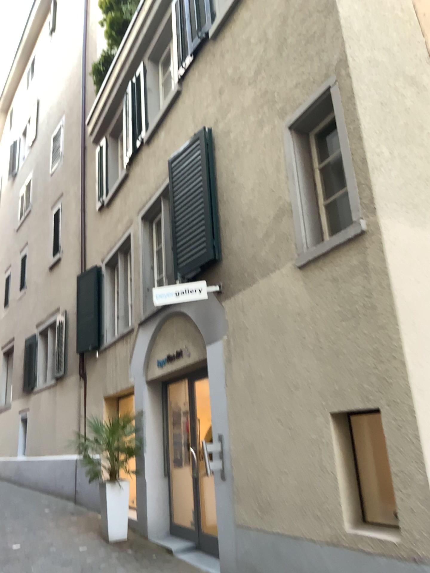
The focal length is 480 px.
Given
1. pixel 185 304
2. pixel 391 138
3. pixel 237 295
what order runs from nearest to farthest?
pixel 391 138, pixel 237 295, pixel 185 304

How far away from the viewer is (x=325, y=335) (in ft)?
11.3

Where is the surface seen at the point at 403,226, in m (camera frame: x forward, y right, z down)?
(3.15, 1.22, -0.38)

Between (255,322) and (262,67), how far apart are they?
2388mm

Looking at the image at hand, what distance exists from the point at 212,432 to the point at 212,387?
43 centimetres

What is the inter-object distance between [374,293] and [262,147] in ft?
6.46

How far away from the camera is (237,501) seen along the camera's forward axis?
4312 millimetres

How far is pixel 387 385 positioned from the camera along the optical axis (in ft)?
9.48

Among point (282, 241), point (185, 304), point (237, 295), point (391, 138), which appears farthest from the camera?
point (185, 304)

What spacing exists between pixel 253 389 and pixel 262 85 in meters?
2.79

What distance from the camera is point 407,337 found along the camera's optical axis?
9.30 feet

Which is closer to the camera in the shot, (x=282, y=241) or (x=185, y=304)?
(x=282, y=241)

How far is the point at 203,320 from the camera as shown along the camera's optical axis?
492cm

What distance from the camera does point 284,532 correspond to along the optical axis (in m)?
3.62

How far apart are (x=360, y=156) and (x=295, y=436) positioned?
6.80 feet

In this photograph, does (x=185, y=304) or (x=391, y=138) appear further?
(x=185, y=304)

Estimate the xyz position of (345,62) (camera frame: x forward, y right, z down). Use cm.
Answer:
(350, 94, -161)

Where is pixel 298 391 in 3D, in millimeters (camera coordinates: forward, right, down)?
(3650, 620, 808)

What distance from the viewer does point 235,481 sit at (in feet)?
14.4

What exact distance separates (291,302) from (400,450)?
1.42 meters

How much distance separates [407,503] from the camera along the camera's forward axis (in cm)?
268

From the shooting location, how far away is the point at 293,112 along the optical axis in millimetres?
3969
